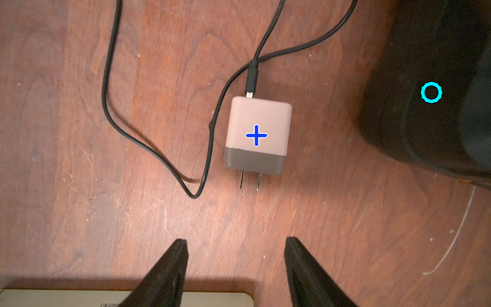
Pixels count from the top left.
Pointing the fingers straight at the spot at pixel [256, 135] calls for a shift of 1.2 centimeters right and 4.5 centimeters up.
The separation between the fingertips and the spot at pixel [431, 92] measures 11.7 centimeters.
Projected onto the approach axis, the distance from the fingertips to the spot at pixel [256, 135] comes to 4.4 centimeters.
